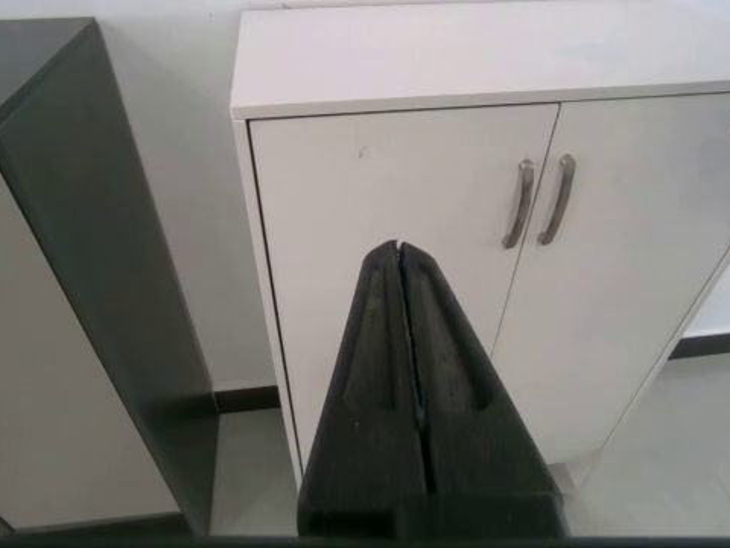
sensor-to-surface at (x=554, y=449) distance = 0.86 m
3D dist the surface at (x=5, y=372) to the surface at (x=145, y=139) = 0.34 m
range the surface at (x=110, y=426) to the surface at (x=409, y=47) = 0.56 m
